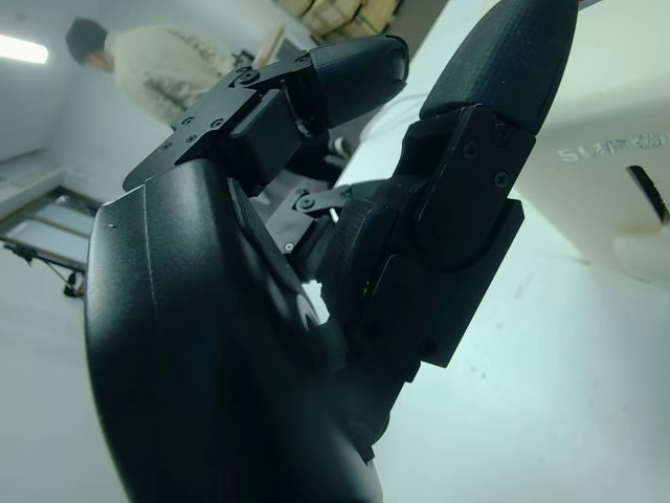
(1) Please report the distance between the lens and point (x=85, y=155). Report lengths in centimeters. A rough figure will do. Write numbers in words.
Solution: Three hundred forty centimetres.
(2) How distant is point (x=77, y=107) from point (x=21, y=366), in centimeters? A rough figure will do. Write numbers in words.
Solution: Two hundred seventy-five centimetres.
(3) Next: point (x=77, y=107) or point (x=559, y=205), which is closer to the camera?
Solution: Point (x=559, y=205).
(4) How do point (x=625, y=323) and point (x=657, y=436) compare, which is closer to the camera?
Solution: Point (x=657, y=436).
(5) Point (x=21, y=366) — depth, in centimeters? A rough figure will do. Write numbers in words.
Solution: One hundred sixty-seven centimetres.
(6) Give me the range from the camera to point (x=411, y=115). Report lengths in centimeters. A rough figure will do. Write numbers in words.
Solution: Forty-six centimetres.
(7) Can you estimate how far point (x=85, y=155) is from point (x=411, y=115), in centimeters? A rough figure will do. Write numbers in words.
Solution: Four hundred thirteen centimetres.
